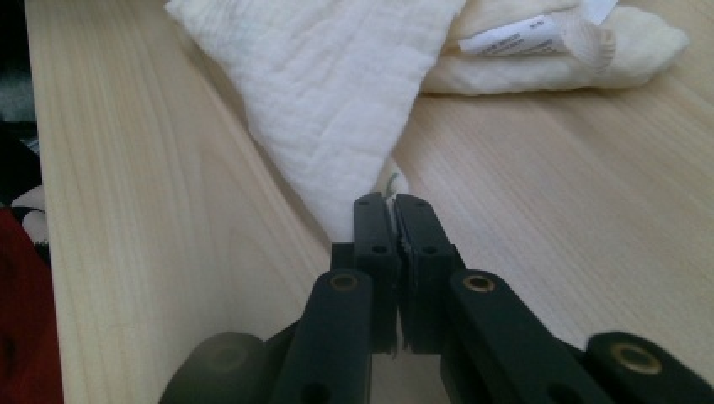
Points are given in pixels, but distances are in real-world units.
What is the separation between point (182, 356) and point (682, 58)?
0.199 m

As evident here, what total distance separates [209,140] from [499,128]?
4.50 inches

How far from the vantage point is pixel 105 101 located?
0.176 m

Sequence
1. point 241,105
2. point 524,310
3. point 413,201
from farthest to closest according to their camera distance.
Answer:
1. point 241,105
2. point 413,201
3. point 524,310

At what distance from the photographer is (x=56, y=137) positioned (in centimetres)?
17.2

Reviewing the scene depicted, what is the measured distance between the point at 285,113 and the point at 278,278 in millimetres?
54

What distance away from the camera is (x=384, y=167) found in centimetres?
10.9

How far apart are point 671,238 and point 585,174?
28 mm

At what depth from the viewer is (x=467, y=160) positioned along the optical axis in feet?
0.416

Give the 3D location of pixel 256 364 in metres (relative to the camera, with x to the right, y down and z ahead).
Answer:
(-0.015, 0.024, 0.053)

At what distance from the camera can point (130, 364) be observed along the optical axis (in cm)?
11.8

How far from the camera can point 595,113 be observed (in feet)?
0.414

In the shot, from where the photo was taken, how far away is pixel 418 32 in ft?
0.435

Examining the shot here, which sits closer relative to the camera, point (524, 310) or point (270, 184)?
point (524, 310)

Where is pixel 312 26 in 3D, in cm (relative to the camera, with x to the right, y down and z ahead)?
(-1.7, -6.6, 13.7)

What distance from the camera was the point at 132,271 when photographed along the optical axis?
0.133 m

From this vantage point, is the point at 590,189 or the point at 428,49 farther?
the point at 428,49

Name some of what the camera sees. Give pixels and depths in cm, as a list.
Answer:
- cloth [329,93]: 12.2 cm
- label [512,39]: 13.5 cm
